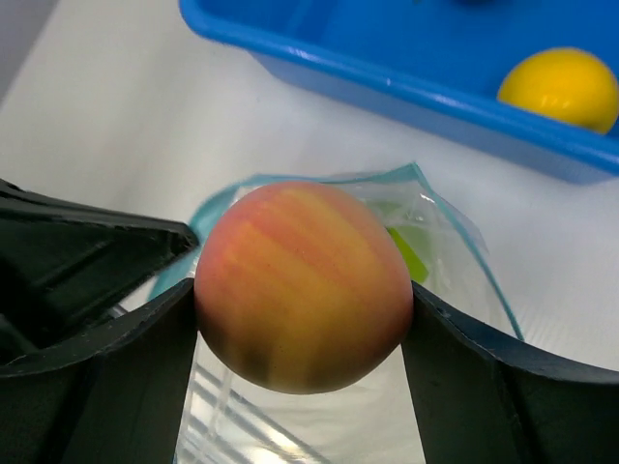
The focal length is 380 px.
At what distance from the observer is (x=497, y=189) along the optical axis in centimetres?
33.1

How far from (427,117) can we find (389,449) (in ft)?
0.929

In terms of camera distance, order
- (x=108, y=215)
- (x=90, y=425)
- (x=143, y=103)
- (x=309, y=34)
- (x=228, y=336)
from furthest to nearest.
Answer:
(x=143, y=103), (x=309, y=34), (x=108, y=215), (x=228, y=336), (x=90, y=425)

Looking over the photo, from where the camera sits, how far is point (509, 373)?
0.068 metres

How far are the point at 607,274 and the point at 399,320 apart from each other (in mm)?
283

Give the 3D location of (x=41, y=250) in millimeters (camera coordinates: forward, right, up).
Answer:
(157, -113, -7)

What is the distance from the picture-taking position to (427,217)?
0.338m

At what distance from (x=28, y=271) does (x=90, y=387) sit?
0.391 feet

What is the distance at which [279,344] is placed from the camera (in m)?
0.103

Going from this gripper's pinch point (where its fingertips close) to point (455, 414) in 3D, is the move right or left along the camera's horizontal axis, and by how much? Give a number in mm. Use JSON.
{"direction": "right", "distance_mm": 39}

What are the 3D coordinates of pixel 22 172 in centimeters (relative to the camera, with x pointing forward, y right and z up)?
(48.4, -37.1, 8.1)

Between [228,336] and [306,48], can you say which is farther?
[306,48]

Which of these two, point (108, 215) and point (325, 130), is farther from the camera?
point (325, 130)

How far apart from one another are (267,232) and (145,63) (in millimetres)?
447

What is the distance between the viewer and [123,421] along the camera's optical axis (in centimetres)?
8.1

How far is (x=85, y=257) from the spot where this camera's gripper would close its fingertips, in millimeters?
97

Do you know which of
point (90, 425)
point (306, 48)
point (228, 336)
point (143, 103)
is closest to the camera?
point (90, 425)

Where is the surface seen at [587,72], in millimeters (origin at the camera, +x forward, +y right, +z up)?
(253, 188, 110)

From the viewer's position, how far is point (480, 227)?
0.331m

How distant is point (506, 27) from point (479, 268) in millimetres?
225

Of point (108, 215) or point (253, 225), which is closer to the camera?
point (253, 225)

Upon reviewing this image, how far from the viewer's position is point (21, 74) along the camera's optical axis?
51.0cm

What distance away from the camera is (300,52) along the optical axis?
0.263 meters

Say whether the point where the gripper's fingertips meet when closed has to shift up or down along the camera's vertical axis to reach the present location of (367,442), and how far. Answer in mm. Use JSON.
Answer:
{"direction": "down", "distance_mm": 162}

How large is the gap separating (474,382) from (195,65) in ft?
1.487

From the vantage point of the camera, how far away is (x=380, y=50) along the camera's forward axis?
37.5 centimetres

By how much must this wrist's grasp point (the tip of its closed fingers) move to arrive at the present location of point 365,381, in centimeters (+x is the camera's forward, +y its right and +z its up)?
(19.1, 5.4, -11.1)
